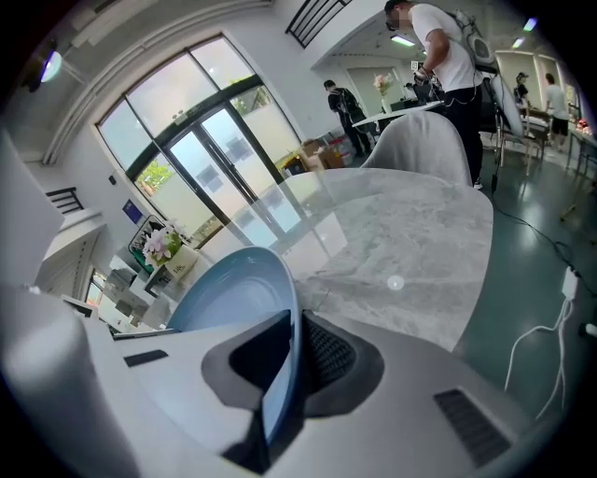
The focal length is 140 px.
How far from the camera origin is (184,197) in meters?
2.37

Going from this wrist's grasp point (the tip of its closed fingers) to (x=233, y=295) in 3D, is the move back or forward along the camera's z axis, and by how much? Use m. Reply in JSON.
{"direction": "forward", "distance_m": 0.047}

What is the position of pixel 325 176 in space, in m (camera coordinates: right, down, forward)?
(0.069, -0.167, 0.340)

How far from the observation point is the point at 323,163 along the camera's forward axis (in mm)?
2313

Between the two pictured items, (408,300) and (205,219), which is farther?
(205,219)

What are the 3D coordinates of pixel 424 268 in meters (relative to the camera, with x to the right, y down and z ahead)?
(0.095, 0.020, 0.084)

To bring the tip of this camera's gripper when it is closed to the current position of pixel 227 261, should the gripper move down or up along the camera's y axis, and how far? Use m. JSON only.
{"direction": "up", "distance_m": 0.028}

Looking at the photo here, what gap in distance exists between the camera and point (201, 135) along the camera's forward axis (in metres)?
2.06

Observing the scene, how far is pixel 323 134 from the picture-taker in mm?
2374

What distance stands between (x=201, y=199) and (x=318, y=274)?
3254mm

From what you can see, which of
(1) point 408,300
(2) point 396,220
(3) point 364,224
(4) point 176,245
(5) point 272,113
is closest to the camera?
(1) point 408,300

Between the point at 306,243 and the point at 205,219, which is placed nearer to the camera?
the point at 306,243

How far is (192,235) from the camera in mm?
2693

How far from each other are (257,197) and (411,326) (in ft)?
10.74

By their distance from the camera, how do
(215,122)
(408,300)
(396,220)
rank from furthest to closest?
(215,122), (396,220), (408,300)

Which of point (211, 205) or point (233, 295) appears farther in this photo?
point (211, 205)

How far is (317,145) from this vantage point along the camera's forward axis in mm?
2453

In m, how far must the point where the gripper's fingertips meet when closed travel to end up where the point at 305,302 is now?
0.02

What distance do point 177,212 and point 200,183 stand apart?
787mm

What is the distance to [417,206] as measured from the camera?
124mm

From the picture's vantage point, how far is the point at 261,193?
3.03 m

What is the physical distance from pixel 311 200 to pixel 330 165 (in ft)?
8.23

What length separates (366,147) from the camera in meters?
2.35

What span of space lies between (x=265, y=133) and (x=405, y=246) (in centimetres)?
348.4

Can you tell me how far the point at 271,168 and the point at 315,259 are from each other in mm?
3227

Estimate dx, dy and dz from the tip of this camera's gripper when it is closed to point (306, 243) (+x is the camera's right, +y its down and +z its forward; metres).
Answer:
(0.018, -0.051, 0.080)

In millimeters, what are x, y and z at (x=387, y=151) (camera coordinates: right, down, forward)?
(286, -288, 362)
